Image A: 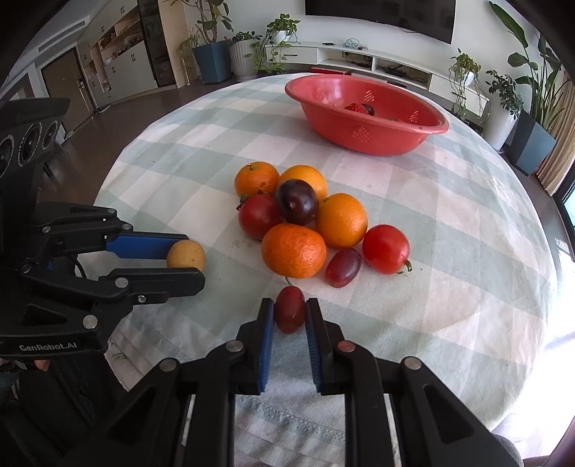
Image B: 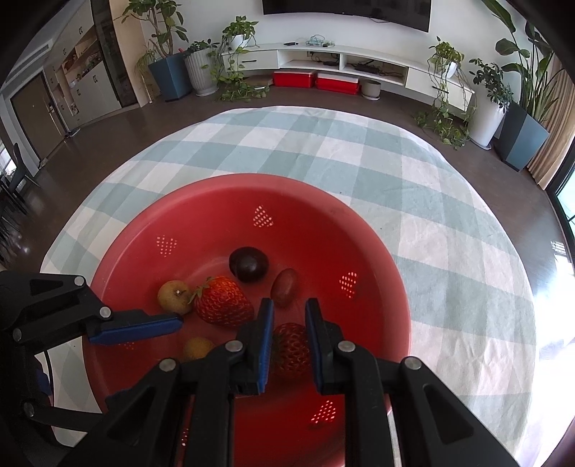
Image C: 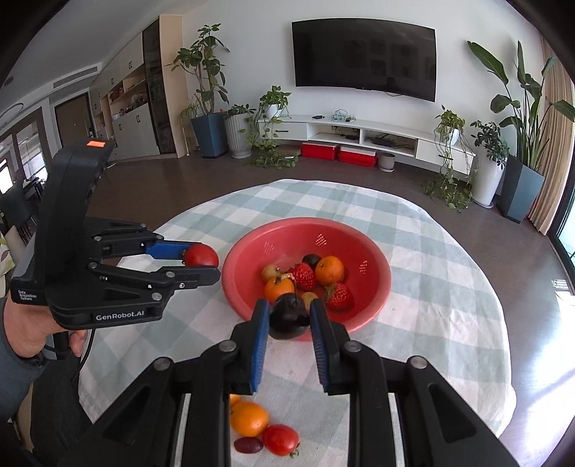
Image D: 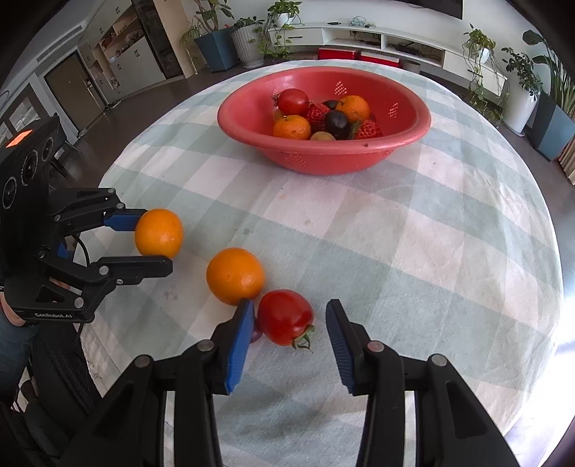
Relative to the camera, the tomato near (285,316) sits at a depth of 115 mm.
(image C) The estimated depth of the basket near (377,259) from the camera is 256 mm.
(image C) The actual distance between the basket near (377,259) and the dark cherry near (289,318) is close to 176 mm.
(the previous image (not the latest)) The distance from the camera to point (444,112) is 1212 mm.
